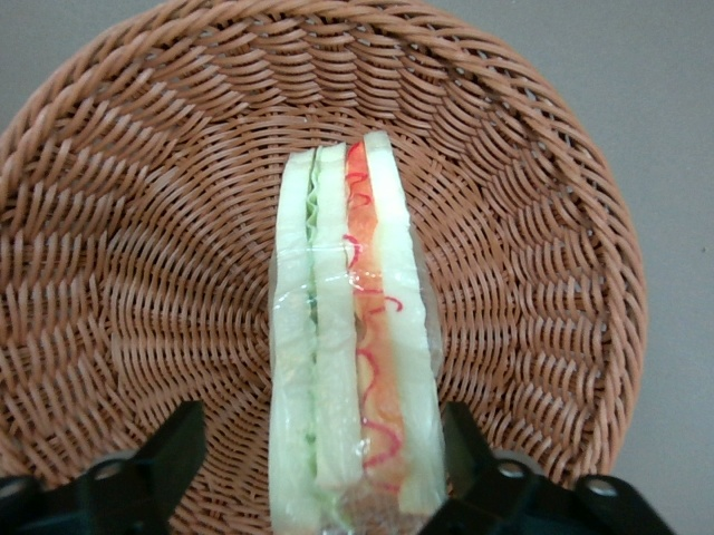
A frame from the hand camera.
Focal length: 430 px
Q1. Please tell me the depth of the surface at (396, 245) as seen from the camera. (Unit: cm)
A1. The z-distance from the camera to the surface at (396, 245) is 14.0 cm.

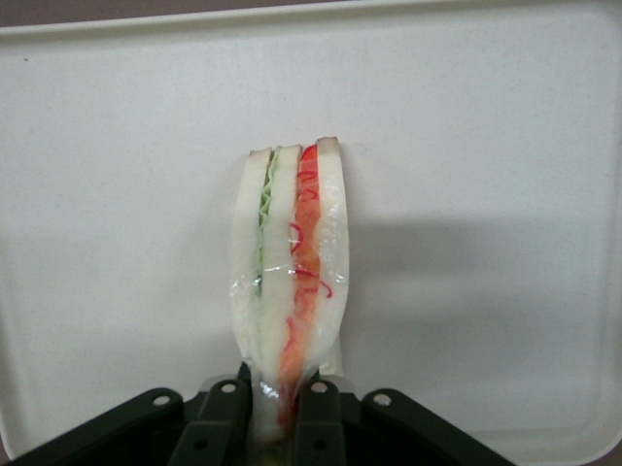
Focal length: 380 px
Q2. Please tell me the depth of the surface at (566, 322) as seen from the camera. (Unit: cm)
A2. The z-distance from the camera to the surface at (566, 322) is 22.0 cm.

